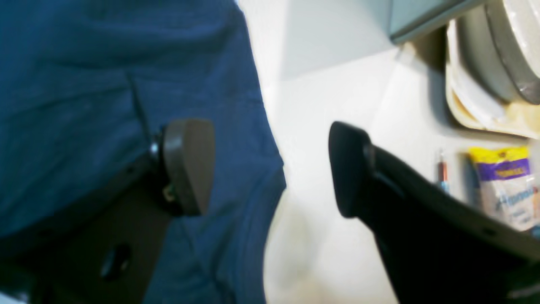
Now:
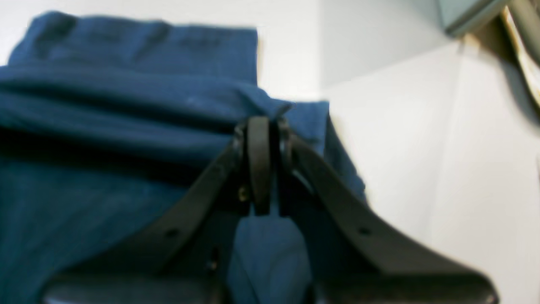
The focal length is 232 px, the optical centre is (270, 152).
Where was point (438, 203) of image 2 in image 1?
hidden
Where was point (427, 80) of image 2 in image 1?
[365, 82]
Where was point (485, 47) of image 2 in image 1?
[419, 56]
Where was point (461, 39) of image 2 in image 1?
[401, 47]
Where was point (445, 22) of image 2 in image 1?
[391, 30]
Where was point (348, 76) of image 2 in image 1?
[300, 74]
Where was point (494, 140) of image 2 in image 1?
[405, 137]
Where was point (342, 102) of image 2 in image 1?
[292, 97]
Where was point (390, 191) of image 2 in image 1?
[318, 172]
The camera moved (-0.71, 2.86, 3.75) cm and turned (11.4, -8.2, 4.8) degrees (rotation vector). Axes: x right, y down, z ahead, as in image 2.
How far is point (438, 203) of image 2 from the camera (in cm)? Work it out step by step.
Same point in image 1: hidden, so can't triangulate
Depth by eye: about 17.3 cm
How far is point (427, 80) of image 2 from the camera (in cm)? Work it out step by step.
Same point in image 1: (365, 82)
Lens distortion: small
Corrected for the turn = (365, 82) rotated by (-11.4, 8.2, -4.8) degrees = (397, 118)
Shift in y = 118 - 80 = 38 px
Pixels from centre = 118 - 152 = -34 px
Depth = (focal length * move down - pixels from centre * move ahead) / shift = (232 * 2.86 - (-34) * 3.75) / 38 = (663.52 - (-127.5)) / 38 = 791.02 / 38 = 20.8 cm
